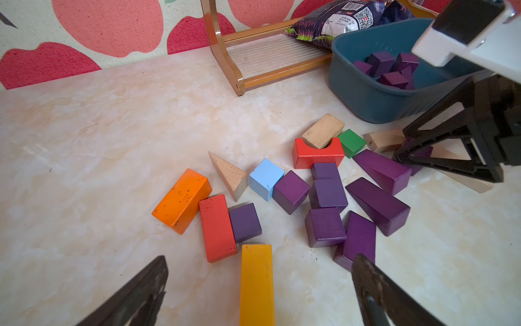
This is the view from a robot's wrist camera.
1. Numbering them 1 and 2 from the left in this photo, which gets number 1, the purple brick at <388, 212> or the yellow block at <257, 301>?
the yellow block
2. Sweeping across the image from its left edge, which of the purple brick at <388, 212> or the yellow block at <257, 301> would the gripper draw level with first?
the yellow block
